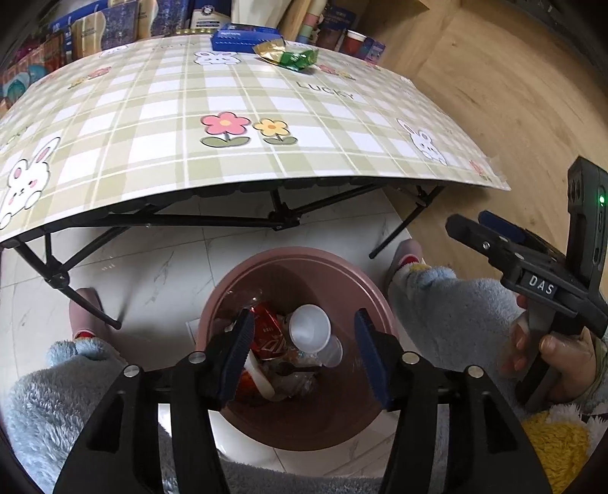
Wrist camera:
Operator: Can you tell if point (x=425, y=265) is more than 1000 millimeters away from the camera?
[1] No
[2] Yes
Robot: [1] No
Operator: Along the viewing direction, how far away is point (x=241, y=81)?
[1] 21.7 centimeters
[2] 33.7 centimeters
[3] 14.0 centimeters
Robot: [1] 21.7 centimeters
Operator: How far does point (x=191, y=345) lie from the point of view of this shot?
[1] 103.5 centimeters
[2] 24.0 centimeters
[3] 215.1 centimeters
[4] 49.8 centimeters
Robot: [4] 49.8 centimeters
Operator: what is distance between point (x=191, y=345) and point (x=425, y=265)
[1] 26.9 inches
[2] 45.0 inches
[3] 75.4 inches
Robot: [1] 26.9 inches
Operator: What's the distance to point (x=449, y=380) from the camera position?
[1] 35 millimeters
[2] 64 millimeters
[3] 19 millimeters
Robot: [2] 64 millimeters
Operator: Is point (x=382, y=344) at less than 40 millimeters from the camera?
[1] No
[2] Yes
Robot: [1] No
